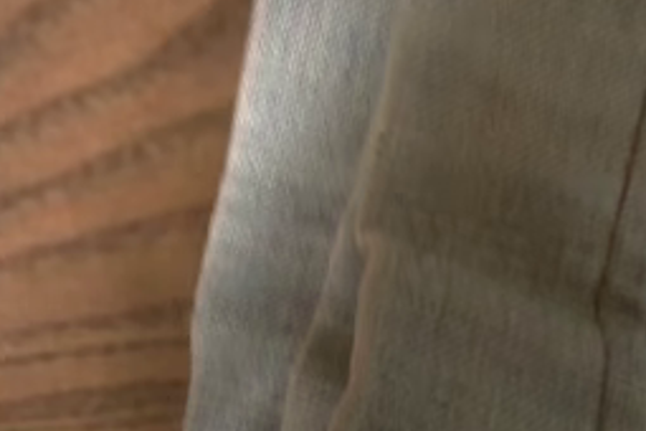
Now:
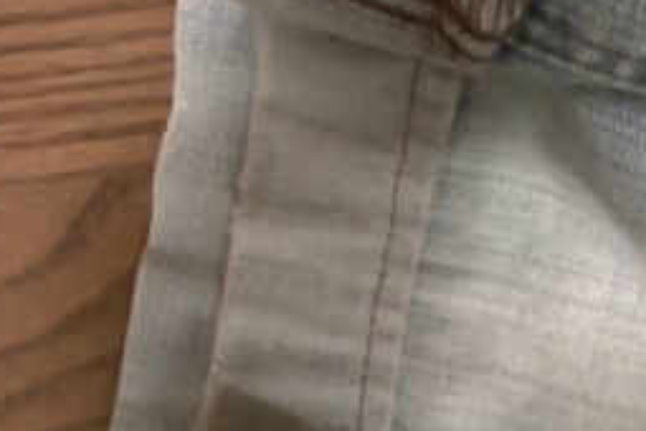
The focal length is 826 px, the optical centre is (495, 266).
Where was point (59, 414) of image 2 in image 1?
[150, 194]
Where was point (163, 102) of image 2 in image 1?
out of view
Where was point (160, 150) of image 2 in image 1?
out of view
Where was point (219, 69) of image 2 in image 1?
out of view
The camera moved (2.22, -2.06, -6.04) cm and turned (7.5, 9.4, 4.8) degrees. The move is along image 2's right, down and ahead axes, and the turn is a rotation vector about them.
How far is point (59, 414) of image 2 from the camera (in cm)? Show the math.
Same point in image 1: (150, 194)
Lens distortion: small
Corrected for the turn = (150, 194) rotated by (-7.5, -9.4, -4.8) degrees = (-23, 339)
Parallax in x = -23 - 59 = -82 px
Pixels from centre = -23 - 495 = -518 px
Depth = (focal length * move right - pixels from centre * move ahead) / parallax = (826 * 2.22 - (-518) * (-6.04)) / (-82) = (1833.72 - 3128.72) / (-82) = -1295 / (-82) = 15.8 cm
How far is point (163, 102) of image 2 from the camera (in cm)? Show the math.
Same point in image 1: out of view, so can't triangulate
Depth by eye ~ 14.9 cm
